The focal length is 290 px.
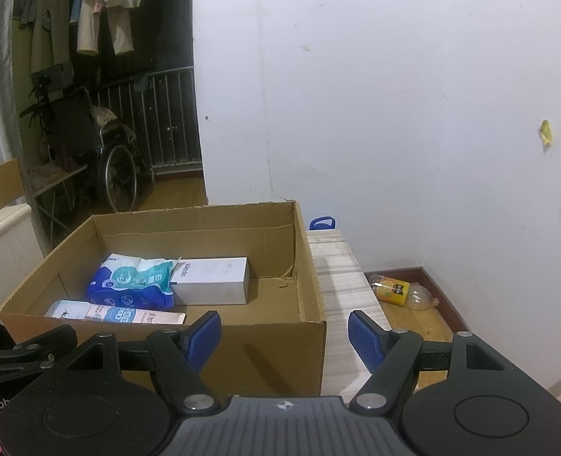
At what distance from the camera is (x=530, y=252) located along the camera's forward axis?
1.774ft

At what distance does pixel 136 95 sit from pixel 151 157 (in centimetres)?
52.7

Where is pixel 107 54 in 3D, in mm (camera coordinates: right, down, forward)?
(-1247, -1279, 1606)

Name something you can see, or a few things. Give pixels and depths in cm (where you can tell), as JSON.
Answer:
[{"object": "white carton", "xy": [212, 280], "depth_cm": 33.1}, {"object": "open cardboard box", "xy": [311, 276]}, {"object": "plastic bottle", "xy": [402, 290], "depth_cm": 94.8}, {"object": "pale wooden stand", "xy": [343, 292], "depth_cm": 38.6}]

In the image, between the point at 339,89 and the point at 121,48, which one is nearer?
the point at 339,89

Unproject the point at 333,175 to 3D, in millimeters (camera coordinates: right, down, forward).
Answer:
(173, -173, 954)

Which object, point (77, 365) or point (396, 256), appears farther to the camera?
point (396, 256)

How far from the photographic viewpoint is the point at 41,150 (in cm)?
132.2

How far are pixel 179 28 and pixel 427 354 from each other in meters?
2.337

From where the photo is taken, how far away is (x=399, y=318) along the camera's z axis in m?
0.910

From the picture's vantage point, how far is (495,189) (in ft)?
2.104

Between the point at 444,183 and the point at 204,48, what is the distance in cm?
90.2

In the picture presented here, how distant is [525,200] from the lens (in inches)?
21.32

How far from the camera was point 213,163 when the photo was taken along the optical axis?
39.30 inches

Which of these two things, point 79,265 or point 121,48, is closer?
point 79,265

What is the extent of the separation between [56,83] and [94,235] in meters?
1.486

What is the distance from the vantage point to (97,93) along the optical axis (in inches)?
71.20

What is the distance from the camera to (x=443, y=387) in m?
0.056
